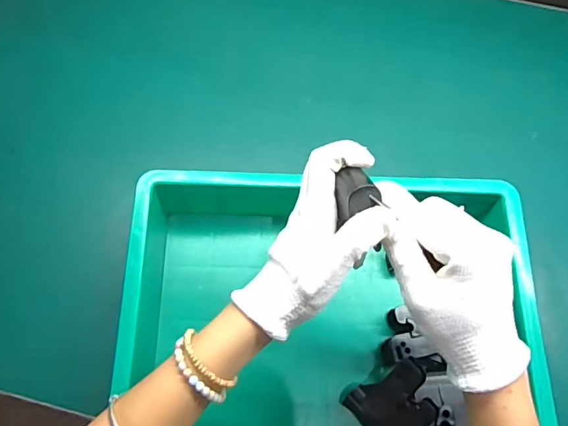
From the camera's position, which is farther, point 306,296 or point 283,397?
point 283,397

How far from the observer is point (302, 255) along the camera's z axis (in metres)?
0.31

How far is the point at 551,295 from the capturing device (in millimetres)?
500

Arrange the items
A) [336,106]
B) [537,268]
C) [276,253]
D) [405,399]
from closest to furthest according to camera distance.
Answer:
[276,253], [405,399], [537,268], [336,106]

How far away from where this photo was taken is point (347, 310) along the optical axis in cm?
47.0

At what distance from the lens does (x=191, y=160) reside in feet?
1.78

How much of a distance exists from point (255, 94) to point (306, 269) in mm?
332

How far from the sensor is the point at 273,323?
31.2 cm

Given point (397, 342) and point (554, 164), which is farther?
point (554, 164)

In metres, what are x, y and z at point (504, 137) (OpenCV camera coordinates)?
(0.250, -0.087, 0.557)

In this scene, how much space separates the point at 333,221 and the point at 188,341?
0.13 meters

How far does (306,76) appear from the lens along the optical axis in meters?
0.58

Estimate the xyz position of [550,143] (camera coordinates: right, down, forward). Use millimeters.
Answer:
(303, -79, 562)

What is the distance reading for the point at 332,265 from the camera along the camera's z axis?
0.30 m

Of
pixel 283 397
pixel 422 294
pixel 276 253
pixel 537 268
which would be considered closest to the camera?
pixel 422 294

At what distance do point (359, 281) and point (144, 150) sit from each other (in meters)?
0.28

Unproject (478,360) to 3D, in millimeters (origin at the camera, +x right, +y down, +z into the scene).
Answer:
(117, 89, 295)

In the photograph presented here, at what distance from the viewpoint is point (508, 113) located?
0.56 metres

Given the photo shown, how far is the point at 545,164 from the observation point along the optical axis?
55.4cm

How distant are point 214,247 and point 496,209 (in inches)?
10.54

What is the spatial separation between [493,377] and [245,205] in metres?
0.27

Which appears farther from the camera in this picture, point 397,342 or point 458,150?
point 458,150

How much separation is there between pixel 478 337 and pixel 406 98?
34.8 cm
